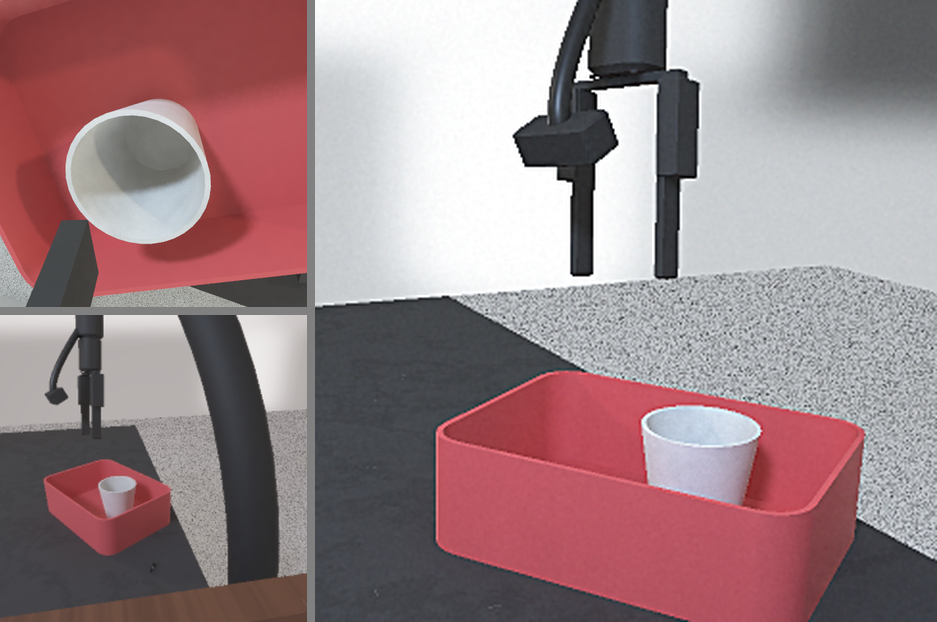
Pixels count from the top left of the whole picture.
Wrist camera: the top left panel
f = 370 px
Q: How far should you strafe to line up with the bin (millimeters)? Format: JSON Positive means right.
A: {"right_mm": 41}
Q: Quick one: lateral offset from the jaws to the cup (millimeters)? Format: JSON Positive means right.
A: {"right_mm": -38}
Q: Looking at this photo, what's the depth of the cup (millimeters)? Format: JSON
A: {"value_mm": 270}
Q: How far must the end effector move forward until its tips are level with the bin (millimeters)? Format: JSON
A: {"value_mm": 171}
